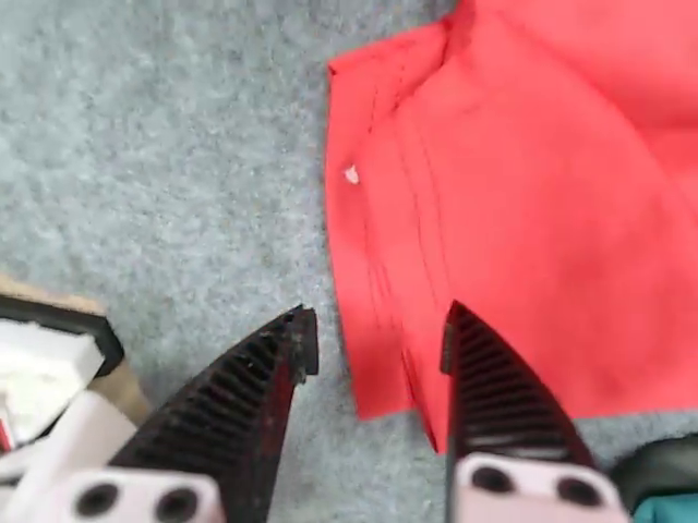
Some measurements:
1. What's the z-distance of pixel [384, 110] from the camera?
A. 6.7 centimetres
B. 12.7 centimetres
B
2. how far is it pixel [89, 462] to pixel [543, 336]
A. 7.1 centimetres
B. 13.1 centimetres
B
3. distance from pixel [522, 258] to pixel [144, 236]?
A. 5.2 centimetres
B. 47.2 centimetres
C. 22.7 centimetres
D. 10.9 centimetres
D
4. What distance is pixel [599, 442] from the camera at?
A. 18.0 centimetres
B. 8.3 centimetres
A
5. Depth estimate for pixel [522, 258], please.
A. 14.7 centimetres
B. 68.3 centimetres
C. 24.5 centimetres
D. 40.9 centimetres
A
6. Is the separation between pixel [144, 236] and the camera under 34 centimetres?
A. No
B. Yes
B
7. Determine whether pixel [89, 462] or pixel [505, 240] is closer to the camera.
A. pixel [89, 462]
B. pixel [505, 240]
A
